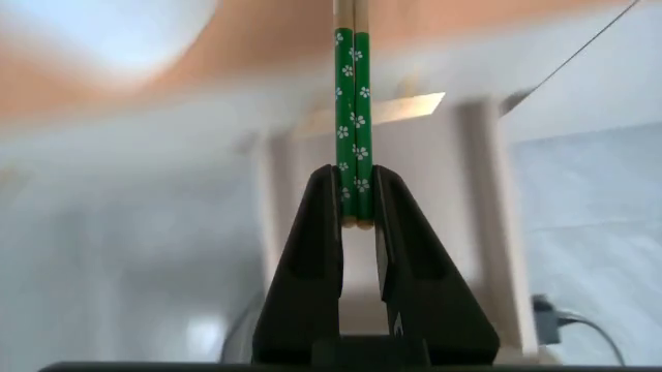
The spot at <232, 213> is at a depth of 104.6 centimetres.
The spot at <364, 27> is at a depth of 13.8 centimetres.
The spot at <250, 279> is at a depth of 103.4 centimetres.
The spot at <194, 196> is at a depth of 107.1 centimetres.
